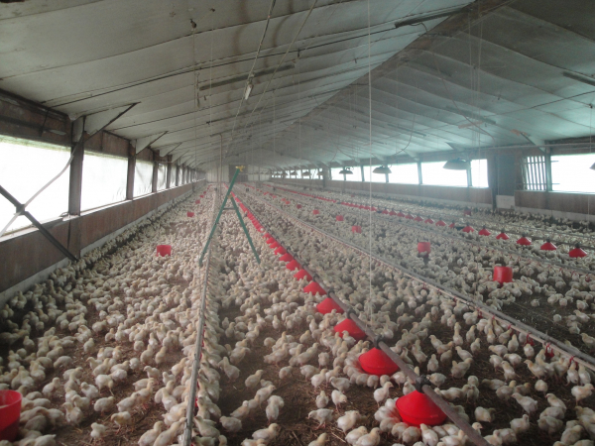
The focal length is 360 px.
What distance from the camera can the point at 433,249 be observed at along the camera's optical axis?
24.4 ft

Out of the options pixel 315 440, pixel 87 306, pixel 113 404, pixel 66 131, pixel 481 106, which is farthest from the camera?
pixel 481 106

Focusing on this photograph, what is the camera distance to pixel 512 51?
658 cm

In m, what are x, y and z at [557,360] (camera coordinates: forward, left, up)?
(2.93, -2.10, -1.11)

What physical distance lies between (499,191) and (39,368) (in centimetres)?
1538

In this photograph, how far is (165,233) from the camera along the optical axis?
1001cm

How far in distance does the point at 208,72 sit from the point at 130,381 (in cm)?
447

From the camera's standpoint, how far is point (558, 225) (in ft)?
34.4

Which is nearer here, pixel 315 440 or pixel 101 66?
pixel 315 440

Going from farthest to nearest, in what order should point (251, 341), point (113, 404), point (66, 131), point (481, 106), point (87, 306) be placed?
point (481, 106) > point (66, 131) > point (87, 306) > point (251, 341) > point (113, 404)

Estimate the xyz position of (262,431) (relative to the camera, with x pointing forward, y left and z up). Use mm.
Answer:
(2221, 215, -1277)

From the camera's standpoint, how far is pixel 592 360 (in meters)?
2.75

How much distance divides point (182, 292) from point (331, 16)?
412cm

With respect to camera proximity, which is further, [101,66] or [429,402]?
[101,66]

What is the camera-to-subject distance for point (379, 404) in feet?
8.21

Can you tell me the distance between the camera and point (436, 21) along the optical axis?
6.27 metres

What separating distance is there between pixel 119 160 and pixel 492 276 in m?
9.34

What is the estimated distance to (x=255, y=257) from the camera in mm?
6852

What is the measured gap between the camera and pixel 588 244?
24.8 ft

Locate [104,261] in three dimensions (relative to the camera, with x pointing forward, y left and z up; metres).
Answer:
(6.72, 3.57, -0.71)

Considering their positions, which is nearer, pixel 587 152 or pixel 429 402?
pixel 429 402

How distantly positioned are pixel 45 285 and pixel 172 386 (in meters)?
3.51

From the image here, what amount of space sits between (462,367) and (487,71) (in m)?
6.97
